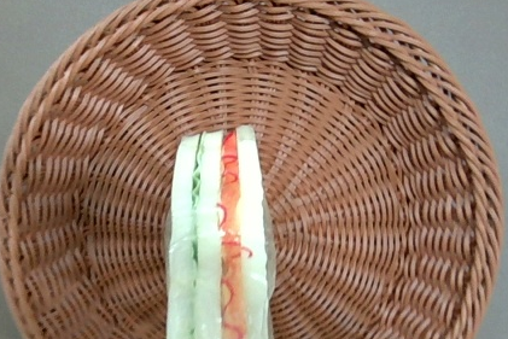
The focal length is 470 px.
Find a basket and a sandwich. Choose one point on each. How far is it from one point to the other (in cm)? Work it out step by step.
Basket: pixel (377, 169), depth ≈ 30.0 cm
Sandwich: pixel (220, 266), depth ≈ 22.6 cm
Difference across the image ≈ 11.5 cm
Depth difference = 30.0 - 22.6 = 7.4 cm
Distance = √(difference across the image² + depth difference²) = √(11.5² + 7.4²) = 13.7 cm
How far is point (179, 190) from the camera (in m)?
0.250
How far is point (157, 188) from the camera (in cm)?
30.7
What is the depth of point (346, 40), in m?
0.259
